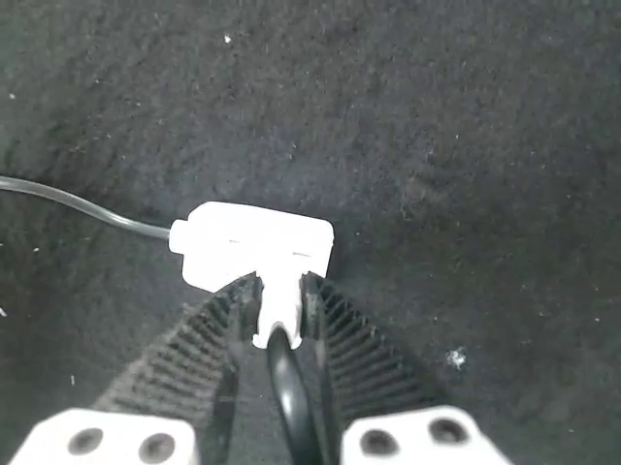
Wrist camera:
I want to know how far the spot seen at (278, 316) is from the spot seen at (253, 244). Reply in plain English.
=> About 2.8 cm.
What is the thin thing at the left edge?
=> It is a thin grey cable.
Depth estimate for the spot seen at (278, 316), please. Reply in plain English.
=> Close to 12.3 cm.
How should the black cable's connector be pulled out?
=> Grip its white body firmly and pull it straight out, rather than tugging on the cable.
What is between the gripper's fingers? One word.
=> Plug
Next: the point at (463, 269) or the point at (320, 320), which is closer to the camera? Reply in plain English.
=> That would be the point at (320, 320).
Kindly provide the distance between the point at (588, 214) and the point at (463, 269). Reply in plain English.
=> Around 4.7 cm.
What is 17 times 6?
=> 17 times 6 is 102.
